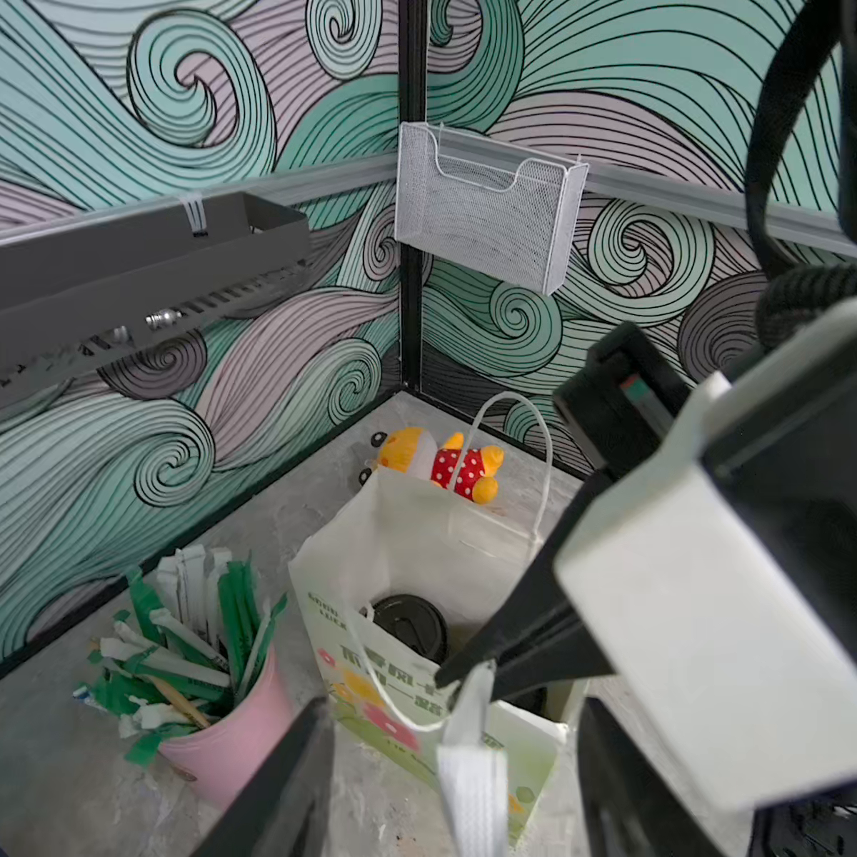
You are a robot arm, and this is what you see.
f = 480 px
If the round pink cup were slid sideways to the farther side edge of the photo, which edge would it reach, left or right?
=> right
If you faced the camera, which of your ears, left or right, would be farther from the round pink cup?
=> left
